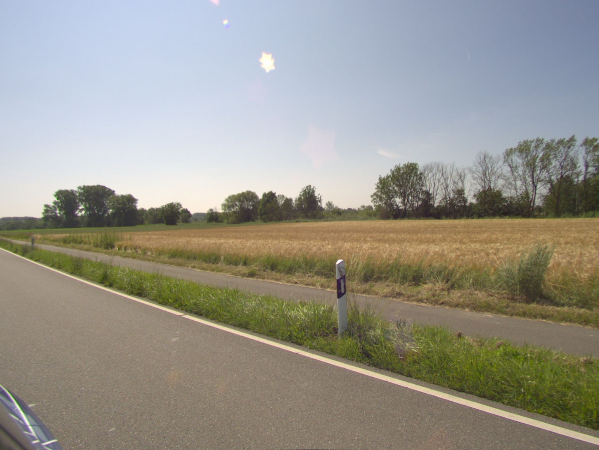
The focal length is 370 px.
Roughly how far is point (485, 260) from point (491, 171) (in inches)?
2882

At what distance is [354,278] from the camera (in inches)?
419

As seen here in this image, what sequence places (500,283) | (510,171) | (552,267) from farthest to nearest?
(510,171) → (500,283) → (552,267)

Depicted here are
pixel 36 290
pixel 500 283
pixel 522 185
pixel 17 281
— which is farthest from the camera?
pixel 522 185

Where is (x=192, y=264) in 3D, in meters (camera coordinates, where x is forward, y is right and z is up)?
(16.30, -4.56, -1.63)

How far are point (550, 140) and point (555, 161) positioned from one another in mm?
8293

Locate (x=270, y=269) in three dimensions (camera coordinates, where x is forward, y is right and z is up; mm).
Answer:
(13004, -990, -1483)

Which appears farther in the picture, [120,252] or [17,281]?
[120,252]

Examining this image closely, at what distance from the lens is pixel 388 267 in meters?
10.4

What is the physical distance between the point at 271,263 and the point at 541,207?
3124 inches

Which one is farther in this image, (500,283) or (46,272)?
(46,272)

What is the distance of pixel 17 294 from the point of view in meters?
9.12

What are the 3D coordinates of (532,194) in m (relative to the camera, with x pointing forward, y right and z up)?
(71.51, 45.84, 5.82)

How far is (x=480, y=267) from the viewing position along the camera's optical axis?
8.90 m

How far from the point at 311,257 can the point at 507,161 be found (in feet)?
236

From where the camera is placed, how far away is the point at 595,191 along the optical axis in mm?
65922

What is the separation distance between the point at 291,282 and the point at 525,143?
78.2 metres

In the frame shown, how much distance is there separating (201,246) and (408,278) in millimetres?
14742

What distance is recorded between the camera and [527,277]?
744cm

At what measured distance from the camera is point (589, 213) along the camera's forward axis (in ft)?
189

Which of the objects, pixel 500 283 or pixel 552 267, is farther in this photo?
pixel 500 283

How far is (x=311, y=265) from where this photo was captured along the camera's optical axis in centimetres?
1206

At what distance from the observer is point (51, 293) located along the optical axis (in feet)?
30.3
